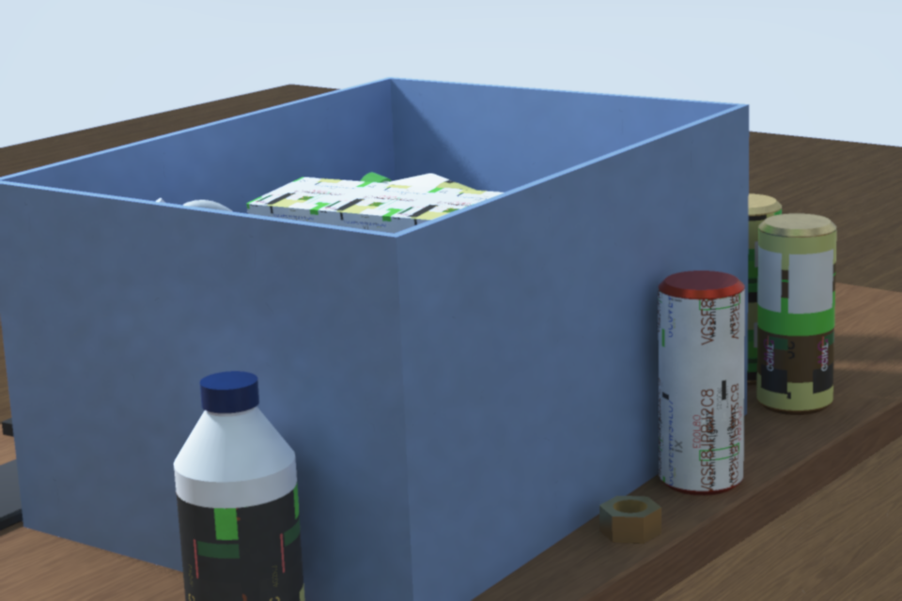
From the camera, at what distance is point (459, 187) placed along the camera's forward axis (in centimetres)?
123.8

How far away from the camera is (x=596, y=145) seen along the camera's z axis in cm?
130.1

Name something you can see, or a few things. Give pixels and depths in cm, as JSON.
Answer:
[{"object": "can", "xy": [701, 381], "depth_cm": 112.6}]

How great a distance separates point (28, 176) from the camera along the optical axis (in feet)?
3.618

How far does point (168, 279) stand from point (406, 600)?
8.66 inches

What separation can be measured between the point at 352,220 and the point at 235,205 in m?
0.148

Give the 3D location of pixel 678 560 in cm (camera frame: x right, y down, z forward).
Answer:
(13.5, 15.4, 109.2)

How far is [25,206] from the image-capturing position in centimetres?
106.8

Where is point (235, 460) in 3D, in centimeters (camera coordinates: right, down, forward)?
(-11.0, 8.2, 93.6)

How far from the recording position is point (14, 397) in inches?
43.99

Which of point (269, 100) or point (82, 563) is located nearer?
point (82, 563)

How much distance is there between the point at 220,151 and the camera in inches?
48.88

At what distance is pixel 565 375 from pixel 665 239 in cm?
13.5

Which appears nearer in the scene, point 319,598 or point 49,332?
point 319,598

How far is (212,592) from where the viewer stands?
0.952 m

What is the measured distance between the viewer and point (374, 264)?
36.57 inches

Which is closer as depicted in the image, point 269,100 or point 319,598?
point 319,598

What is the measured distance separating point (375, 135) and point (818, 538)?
179.0 centimetres
